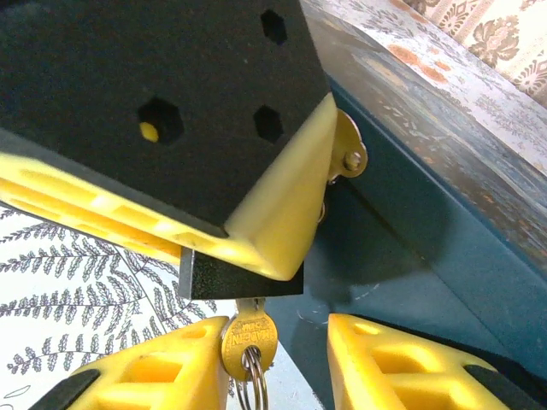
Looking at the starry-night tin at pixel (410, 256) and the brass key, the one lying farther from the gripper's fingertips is the starry-night tin.
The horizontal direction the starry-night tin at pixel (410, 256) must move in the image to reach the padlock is left.
